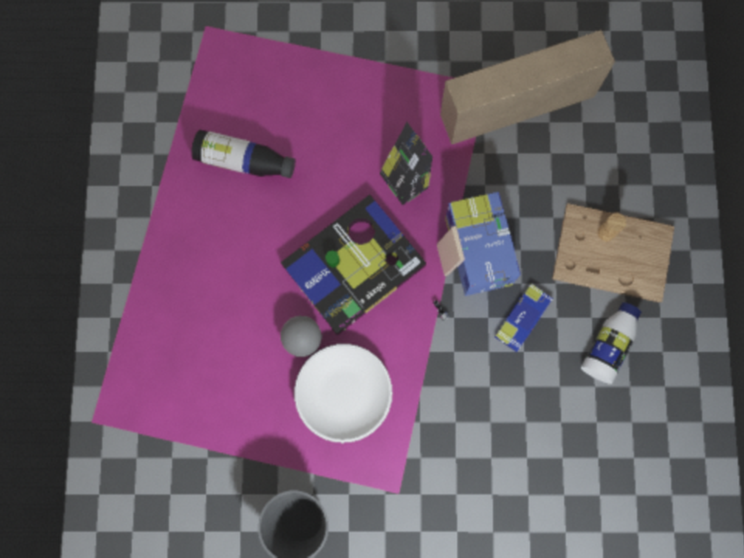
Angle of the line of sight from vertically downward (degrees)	11
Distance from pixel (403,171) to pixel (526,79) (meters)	0.208
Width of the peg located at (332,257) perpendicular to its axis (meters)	0.019
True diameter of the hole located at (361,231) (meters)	0.039
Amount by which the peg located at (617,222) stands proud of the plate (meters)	0.060
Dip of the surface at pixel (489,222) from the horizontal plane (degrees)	0
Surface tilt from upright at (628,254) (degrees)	90
